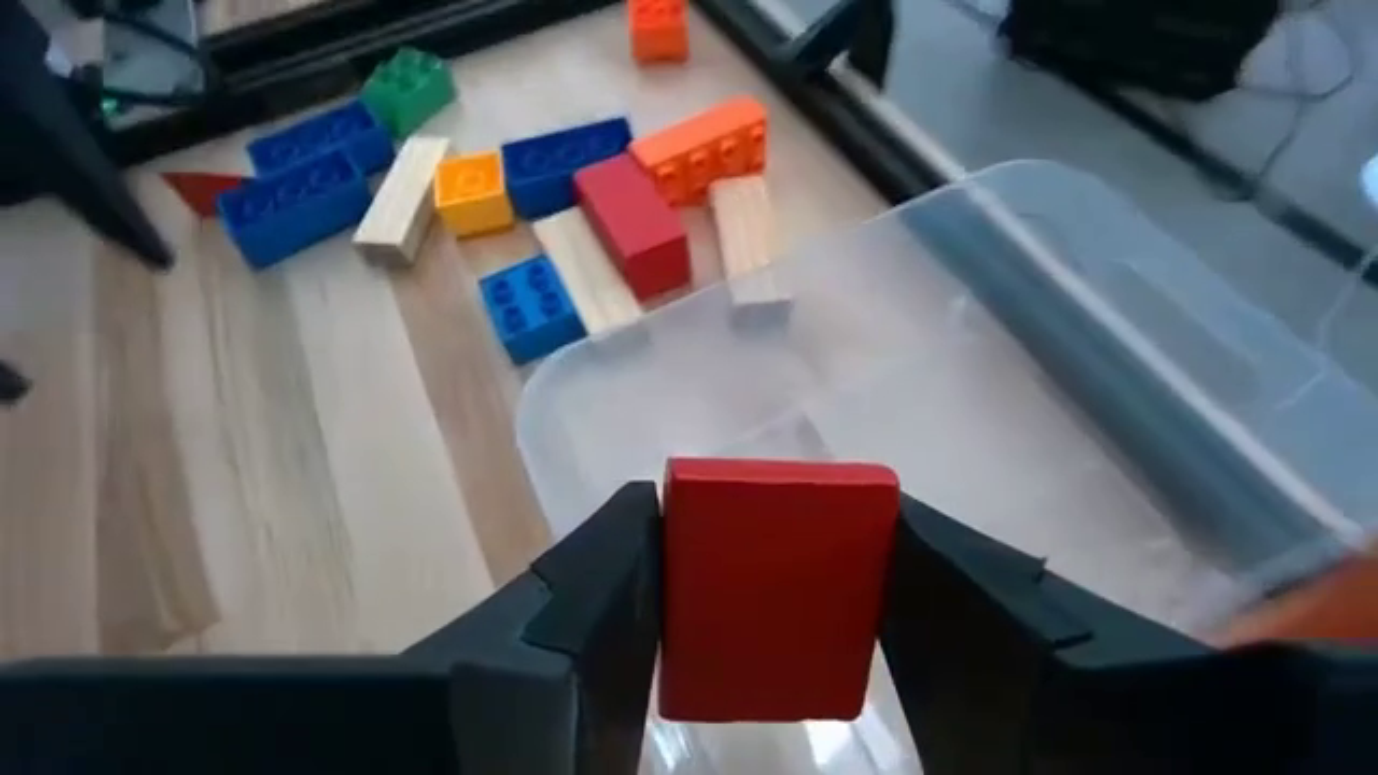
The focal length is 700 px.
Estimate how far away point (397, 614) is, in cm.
24.1
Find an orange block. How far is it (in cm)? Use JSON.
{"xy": [711, 149], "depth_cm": 32.5}
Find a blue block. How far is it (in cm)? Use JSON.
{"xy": [532, 315], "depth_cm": 28.7}
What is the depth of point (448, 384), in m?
0.29
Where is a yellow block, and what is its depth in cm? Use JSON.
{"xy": [470, 192], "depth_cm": 32.4}
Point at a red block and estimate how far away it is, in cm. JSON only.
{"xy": [778, 526], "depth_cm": 8.7}
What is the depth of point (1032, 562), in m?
0.08
